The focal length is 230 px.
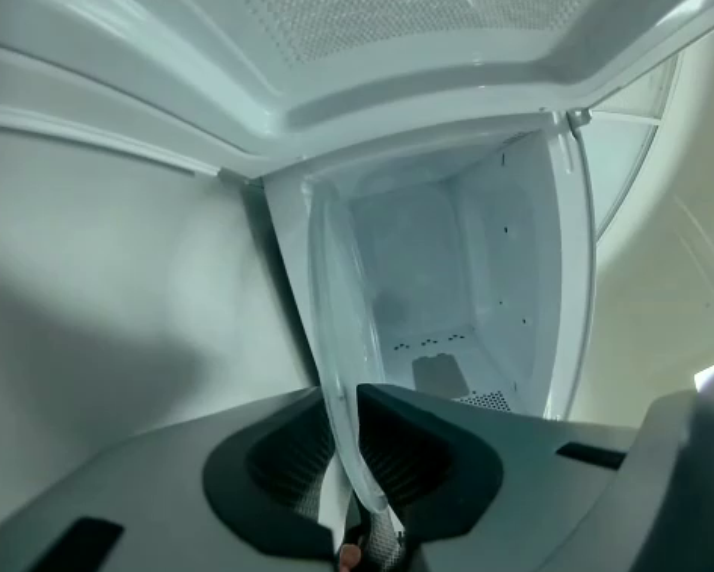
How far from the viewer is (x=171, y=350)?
0.09m

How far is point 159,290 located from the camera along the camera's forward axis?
0.278ft

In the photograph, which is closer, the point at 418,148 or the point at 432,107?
the point at 432,107

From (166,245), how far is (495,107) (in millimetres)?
191

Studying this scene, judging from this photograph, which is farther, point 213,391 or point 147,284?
point 213,391

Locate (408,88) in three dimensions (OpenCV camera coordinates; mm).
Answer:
(25, -89, 82)

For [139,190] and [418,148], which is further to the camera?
[418,148]

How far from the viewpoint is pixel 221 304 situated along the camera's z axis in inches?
4.93

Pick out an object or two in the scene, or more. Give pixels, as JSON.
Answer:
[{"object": "turntable plate", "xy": [335, 328]}]

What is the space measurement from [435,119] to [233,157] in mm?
114

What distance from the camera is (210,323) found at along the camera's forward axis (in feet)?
0.38

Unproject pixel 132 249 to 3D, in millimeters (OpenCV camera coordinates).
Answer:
(-96, -15, 72)

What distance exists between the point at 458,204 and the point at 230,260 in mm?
348

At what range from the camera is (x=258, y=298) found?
164mm

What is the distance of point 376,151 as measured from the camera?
5.36 inches

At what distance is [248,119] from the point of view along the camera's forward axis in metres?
0.08

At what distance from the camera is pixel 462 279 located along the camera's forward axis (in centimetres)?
39.3

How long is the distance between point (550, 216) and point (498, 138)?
7.1cm
